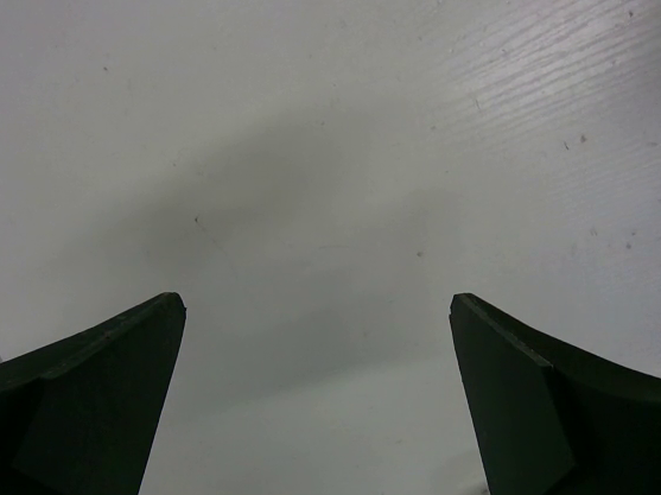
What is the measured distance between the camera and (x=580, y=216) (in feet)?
0.737

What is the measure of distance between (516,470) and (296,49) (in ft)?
0.662

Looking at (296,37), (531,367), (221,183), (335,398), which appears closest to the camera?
(531,367)

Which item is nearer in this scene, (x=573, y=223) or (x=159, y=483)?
(x=573, y=223)

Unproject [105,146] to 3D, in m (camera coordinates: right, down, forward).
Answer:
(-0.124, -0.056, 0.256)

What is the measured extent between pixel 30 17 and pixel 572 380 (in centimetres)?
29.6

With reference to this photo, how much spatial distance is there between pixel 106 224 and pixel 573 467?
0.860ft

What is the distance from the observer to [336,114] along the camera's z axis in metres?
0.231

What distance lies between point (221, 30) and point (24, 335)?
0.229 metres

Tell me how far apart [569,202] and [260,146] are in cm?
15.6

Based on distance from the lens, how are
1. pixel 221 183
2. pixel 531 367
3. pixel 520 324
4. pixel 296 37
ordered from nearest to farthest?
pixel 531 367 → pixel 520 324 → pixel 296 37 → pixel 221 183

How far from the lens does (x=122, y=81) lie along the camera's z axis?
244 millimetres

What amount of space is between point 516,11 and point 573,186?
0.085 meters

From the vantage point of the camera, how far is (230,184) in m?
0.249

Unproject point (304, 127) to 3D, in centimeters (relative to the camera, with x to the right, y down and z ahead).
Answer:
(-1.3, -6.1, 23.5)

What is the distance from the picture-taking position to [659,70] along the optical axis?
0.669 feet

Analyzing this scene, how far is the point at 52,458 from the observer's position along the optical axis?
0.269 feet

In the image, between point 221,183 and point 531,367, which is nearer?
point 531,367

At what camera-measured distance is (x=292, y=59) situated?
0.748 ft

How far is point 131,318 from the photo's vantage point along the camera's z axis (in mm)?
118

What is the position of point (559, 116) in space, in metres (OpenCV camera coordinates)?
(0.107, -0.061, 0.215)

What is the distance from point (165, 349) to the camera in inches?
5.36

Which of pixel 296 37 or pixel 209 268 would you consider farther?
pixel 209 268
